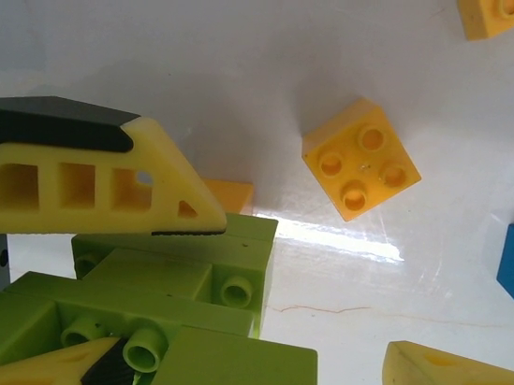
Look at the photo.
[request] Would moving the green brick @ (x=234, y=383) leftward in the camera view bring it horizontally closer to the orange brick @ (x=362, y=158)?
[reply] No
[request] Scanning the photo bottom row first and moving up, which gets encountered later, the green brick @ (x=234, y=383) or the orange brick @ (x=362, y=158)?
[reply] The orange brick
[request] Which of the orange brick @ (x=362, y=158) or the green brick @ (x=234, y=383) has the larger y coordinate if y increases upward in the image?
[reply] The orange brick
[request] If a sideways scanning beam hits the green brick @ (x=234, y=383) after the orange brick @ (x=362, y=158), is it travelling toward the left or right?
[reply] Left
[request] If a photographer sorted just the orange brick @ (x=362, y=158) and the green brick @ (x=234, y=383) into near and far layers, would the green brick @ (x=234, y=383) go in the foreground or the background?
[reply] The foreground
